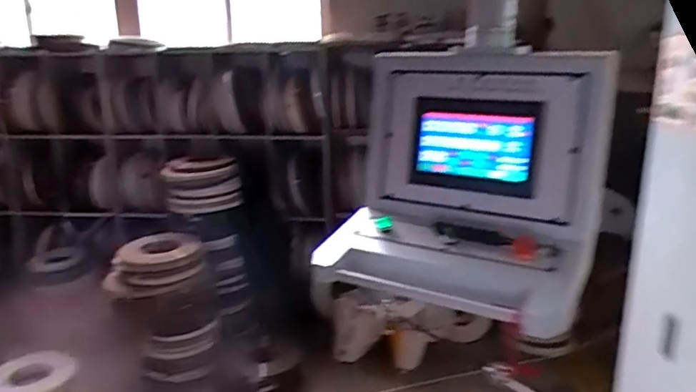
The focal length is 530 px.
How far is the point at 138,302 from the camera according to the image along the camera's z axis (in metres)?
2.718

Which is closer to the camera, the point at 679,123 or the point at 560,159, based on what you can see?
the point at 560,159

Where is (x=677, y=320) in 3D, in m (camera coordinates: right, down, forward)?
(0.746, 0.281, 1.206)

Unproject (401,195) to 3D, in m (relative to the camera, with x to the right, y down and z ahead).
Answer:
(0.124, -0.001, 1.242)

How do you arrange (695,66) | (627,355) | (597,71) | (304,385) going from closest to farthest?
1. (597,71)
2. (695,66)
3. (627,355)
4. (304,385)

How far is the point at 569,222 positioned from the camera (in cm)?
104.5

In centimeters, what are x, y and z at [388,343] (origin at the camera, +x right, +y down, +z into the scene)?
(21.5, 78.4, 282.7)

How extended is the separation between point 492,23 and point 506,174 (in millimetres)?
332

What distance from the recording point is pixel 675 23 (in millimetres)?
1191

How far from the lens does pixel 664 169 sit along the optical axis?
4.185 ft

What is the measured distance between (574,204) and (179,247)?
2.107 m

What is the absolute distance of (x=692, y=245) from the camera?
116.2 cm

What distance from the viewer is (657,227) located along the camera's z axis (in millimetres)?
1277

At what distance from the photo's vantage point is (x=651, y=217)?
4.322 ft

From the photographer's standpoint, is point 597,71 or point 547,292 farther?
point 597,71

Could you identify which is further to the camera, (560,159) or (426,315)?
(426,315)

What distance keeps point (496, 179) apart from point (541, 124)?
0.143 metres

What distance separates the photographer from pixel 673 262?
121.6 centimetres

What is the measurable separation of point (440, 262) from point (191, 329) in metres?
1.949

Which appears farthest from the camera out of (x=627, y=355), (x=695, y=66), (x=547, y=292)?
(x=627, y=355)

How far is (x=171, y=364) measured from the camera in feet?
8.644

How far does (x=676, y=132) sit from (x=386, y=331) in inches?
75.20

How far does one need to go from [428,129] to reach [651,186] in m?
0.610
